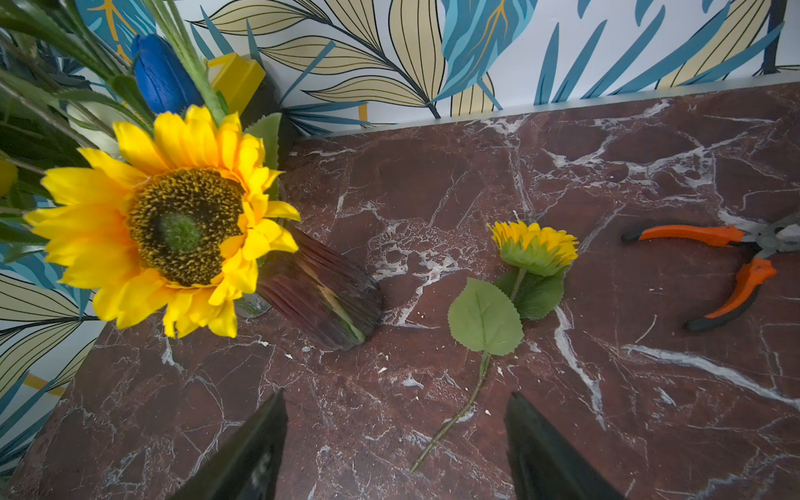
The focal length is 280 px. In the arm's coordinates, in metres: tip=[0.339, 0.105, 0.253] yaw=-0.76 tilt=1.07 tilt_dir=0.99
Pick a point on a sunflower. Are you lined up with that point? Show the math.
Sunflower: pixel (159, 230)
Spot straight below the gripper: (467, 430)
Error right in the image ≈ -0.104 m
Error up in the image ≈ 0.067 m
Image right, in the arm's axes = (cos(yaw), sin(yaw)) = (cos(-0.76), sin(-0.76)) = (0.725, -0.689)
Image up, in the arm's axes = (-sin(yaw), cos(yaw)) = (0.689, 0.725)
Move = error right × image right + error up × image up = -0.104 × (0.725, -0.689) + 0.067 × (0.689, 0.725) = (-0.029, 0.120) m
Goal = tip + move = (0.339, 0.105) + (-0.029, 0.120) = (0.310, 0.225) m
Distance to move = √((-0.029)² + 0.120²) = 0.123 m
Lined up (within 0.02 m)? 0.123 ≥ 0.02, so no
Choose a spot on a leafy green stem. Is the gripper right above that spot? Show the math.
Leafy green stem: pixel (487, 356)
Spot straight below the gripper: (467, 430)
Error right in the image ≈ 0.031 m
Error up in the image ≈ 0.063 m
Image right, in the arm's axes = (cos(yaw), sin(yaw)) = (cos(-0.76), sin(-0.76)) = (0.725, -0.689)
Image up, in the arm's axes = (-sin(yaw), cos(yaw)) = (0.689, 0.725)
Move = error right × image right + error up × image up = 0.031 × (0.725, -0.689) + 0.063 × (0.689, 0.725) = (0.066, 0.024) m
Goal = tip + move = (0.339, 0.105) + (0.066, 0.024) = (0.405, 0.129) m
Distance to move = √(0.066² + 0.024²) = 0.070 m
Lined up (within 0.02 m)? 0.070 ≥ 0.02, so no
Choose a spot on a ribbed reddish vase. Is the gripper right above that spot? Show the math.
Ribbed reddish vase: pixel (315, 285)
Spot straight below the gripper: (467, 430)
Error right in the image ≈ -0.115 m
Error up in the image ≈ 0.107 m
Image right, in the arm's axes = (cos(yaw), sin(yaw)) = (cos(-0.76), sin(-0.76)) = (0.725, -0.689)
Image up, in the arm's axes = (-sin(yaw), cos(yaw)) = (0.689, 0.725)
Move = error right × image right + error up × image up = -0.115 × (0.725, -0.689) + 0.107 × (0.689, 0.725) = (-0.010, 0.157) m
Goal = tip + move = (0.339, 0.105) + (-0.010, 0.157) = (0.329, 0.262) m
Distance to move = √((-0.010)² + 0.157²) = 0.157 m
Lined up (within 0.02 m)? 0.157 ≥ 0.02, so no
